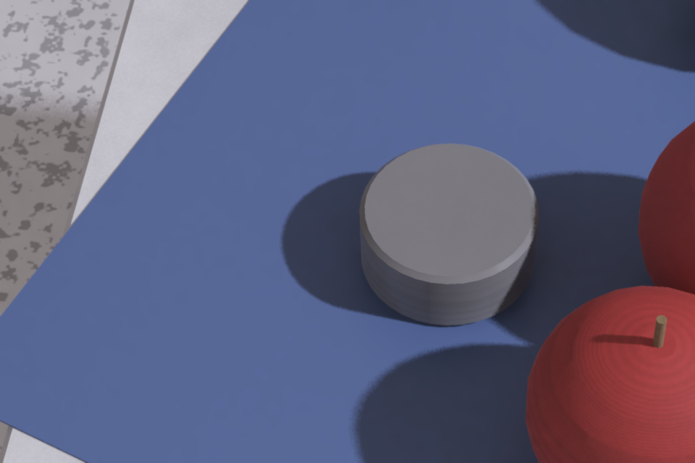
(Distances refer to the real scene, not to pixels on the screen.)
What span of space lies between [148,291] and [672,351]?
16.0cm

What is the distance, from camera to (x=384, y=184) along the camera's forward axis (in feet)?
1.938

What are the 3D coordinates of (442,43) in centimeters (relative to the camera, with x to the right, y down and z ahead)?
(2.9, -5.8, 65.3)

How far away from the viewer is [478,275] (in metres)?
0.571

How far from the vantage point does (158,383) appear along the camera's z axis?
1.900 ft

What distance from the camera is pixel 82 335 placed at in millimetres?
590

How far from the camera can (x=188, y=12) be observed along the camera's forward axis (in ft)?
2.182

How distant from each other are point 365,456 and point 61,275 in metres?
0.106

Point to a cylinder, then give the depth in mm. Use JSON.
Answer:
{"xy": [448, 234], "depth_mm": 580}

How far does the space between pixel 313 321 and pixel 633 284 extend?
9.0 cm

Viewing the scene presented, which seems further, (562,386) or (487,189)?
(487,189)

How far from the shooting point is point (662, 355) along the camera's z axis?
512mm

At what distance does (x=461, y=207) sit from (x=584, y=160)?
56mm

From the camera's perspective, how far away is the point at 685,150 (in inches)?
21.66

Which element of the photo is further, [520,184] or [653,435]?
[520,184]

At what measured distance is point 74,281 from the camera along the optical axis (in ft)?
1.973

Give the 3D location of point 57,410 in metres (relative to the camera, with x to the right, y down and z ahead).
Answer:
(-0.078, 0.048, 0.575)

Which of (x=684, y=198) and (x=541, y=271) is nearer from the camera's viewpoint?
(x=684, y=198)
